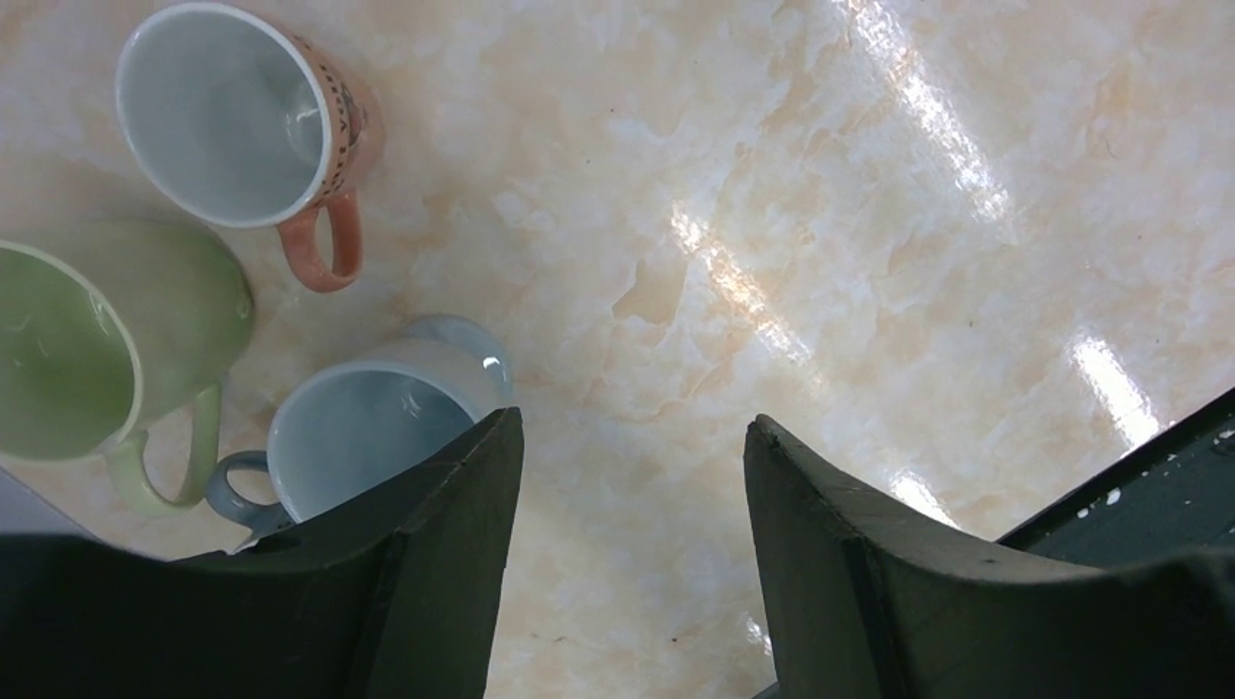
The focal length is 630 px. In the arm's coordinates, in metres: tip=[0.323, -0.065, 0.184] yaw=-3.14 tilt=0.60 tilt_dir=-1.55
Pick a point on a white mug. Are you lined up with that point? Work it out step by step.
White mug: at (383, 407)
Spot straight below the gripper: (632, 296)
Offset right in the image ≈ -0.116 m
Offset up in the image ≈ -0.047 m
Image right, in the arm's axes = (cos(yaw), sin(yaw)) = (cos(-3.14), sin(-3.14)) = (-1.000, -0.002)
Image up, in the arm's axes = (-sin(yaw), cos(yaw)) = (0.002, -1.000)
Move = offset right × image right + offset up × image up = -0.116 × (-1.000, -0.002) + (-0.047) × (0.002, -1.000) = (0.116, 0.047) m
Target = tip + move = (0.323, -0.065) + (0.116, 0.047) = (0.439, -0.018) m
Distance to move = √(0.116² + 0.047²) = 0.125 m
Lined up (within 0.02 m)? 0.125 ≥ 0.02, so no
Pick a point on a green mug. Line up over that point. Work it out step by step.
Green mug: at (125, 299)
Spot straight below the gripper: (632, 296)
Offset right in the image ≈ -0.183 m
Offset up in the image ≈ 0.015 m
Image right, in the arm's axes = (cos(yaw), sin(yaw)) = (cos(-3.14), sin(-3.14)) = (-1.000, -0.002)
Image up, in the arm's axes = (-sin(yaw), cos(yaw)) = (0.002, -1.000)
Move = offset right × image right + offset up × image up = -0.183 × (-1.000, -0.002) + 0.015 × (0.002, -1.000) = (0.183, -0.015) m
Target = tip + move = (0.323, -0.065) + (0.183, -0.015) = (0.506, -0.080) m
Distance to move = √(0.183² + (-0.015)²) = 0.184 m
Lined up before moving (within 0.02 m)? 0.184 ≥ 0.02, so no
